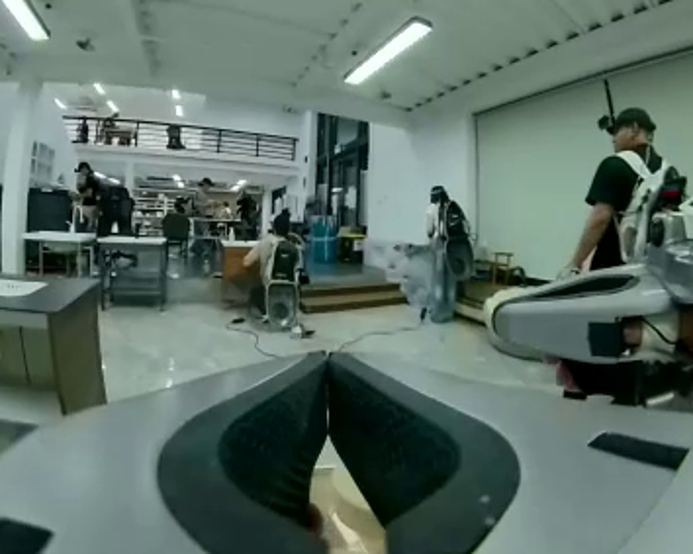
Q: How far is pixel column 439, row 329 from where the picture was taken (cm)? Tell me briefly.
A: Estimated at 312 cm.
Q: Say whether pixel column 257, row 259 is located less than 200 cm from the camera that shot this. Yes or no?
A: No
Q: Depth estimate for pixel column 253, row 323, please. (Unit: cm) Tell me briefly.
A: Looks like 295 cm.
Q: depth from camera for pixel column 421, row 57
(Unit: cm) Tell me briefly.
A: Close to 267 cm.
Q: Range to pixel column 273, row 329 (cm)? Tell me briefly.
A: The camera is 285 cm from pixel column 273, row 329.
